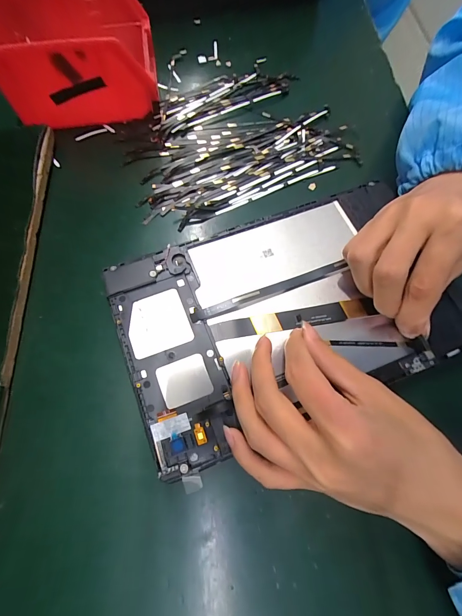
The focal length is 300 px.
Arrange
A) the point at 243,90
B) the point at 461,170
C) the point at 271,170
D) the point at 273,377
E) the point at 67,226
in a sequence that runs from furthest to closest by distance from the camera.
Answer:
the point at 243,90
the point at 271,170
the point at 67,226
the point at 461,170
the point at 273,377

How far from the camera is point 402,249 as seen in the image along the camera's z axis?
0.594 feet

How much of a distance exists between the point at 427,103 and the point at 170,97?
0.234 metres

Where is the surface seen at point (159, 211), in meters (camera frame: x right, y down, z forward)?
(-0.063, -0.084, 0.256)

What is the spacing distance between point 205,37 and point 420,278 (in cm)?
41.2

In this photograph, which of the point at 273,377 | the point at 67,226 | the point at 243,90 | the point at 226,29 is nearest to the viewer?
the point at 273,377

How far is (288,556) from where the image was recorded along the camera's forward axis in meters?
0.171

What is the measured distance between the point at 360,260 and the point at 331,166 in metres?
0.134

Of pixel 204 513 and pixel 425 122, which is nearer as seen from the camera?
pixel 204 513

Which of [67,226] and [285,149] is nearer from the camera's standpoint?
[67,226]

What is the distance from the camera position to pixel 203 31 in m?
0.380

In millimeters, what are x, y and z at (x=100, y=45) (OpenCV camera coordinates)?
(-102, -203, 229)

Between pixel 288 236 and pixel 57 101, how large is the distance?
24.6cm

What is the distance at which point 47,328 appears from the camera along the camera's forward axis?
215 millimetres

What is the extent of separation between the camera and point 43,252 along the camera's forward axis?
23.7 centimetres

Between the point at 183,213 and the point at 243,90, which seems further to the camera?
the point at 243,90

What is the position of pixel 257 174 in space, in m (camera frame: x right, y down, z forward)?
(0.023, -0.121, 0.274)

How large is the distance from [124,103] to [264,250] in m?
0.199

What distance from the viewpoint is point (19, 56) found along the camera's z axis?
228 mm

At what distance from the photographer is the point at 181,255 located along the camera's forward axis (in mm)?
222

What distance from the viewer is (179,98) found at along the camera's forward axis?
0.311m

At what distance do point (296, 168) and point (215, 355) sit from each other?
0.630ft

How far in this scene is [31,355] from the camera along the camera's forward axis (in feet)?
0.676
